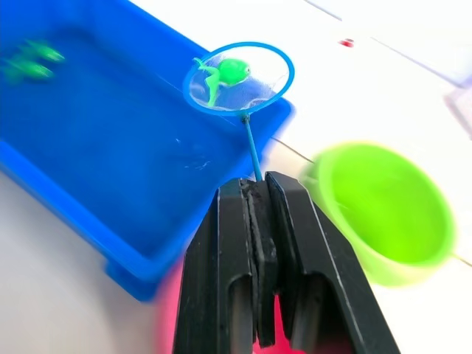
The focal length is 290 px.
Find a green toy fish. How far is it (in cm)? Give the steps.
Location: (231, 71)
Endpoints: (206, 81), (249, 69)
Size in the image = √((249 − 206)² + (81 − 69)²) = 45 px
Actual size ≈ 3.1 cm
Depth = focal length × actual size ÷ size in the image = 290 × 3.1 ÷ 45 = 20.0 cm
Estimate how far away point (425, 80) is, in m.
0.56
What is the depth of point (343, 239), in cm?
6.3
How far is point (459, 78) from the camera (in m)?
0.59
